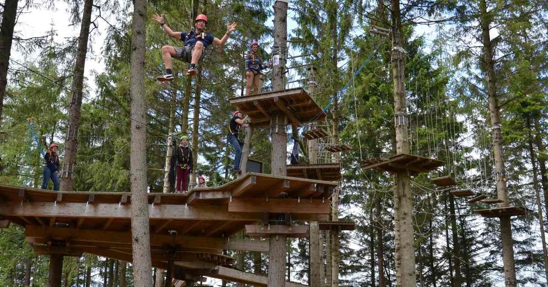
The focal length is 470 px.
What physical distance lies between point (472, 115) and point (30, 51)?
13.5 m

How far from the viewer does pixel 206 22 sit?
945cm

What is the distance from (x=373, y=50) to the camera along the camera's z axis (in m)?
16.1

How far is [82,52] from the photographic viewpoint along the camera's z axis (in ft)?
39.8

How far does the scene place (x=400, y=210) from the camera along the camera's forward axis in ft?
36.0

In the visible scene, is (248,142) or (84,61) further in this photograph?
(84,61)

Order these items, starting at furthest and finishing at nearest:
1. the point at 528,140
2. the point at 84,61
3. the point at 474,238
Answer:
the point at 474,238, the point at 528,140, the point at 84,61

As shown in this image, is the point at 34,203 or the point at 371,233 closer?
the point at 34,203

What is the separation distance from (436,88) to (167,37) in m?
10.0

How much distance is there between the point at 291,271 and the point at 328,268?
13527 millimetres

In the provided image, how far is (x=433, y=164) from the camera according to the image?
10148 mm

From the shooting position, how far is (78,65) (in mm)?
11977

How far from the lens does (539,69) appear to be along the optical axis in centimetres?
1510

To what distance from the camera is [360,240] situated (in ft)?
88.1

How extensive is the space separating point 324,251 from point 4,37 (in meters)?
21.1

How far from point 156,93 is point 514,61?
39.4ft

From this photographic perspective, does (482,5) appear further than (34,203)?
Yes

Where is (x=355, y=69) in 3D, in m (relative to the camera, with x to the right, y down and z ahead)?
(2.77, -2.54, 16.08)

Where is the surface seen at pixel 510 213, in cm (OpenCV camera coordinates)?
(667, 196, 1324)

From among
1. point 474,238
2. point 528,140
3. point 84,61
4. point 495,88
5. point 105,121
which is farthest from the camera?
point 474,238

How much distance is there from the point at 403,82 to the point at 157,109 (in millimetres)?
8443

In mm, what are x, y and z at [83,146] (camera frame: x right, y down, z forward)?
(-8380, 130, 20656)

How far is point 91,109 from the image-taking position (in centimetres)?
2105
